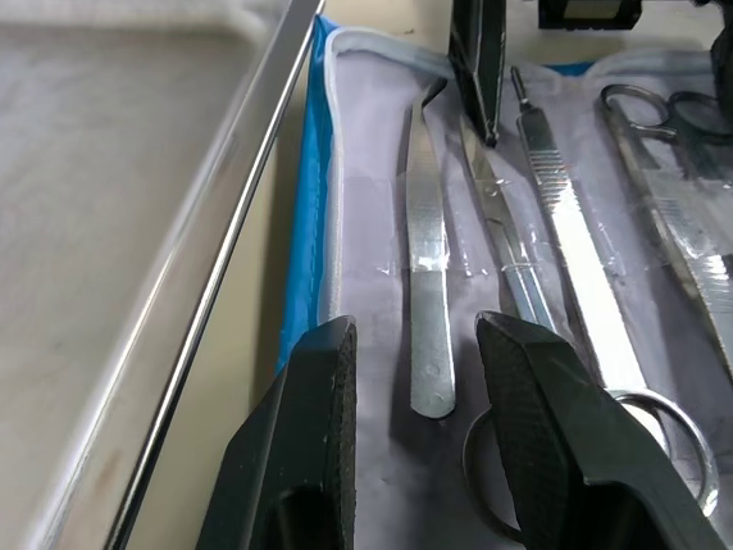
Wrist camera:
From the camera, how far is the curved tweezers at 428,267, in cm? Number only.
11.7
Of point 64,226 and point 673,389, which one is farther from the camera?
point 64,226
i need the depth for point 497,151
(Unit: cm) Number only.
14.0
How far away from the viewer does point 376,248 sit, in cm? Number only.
12.0
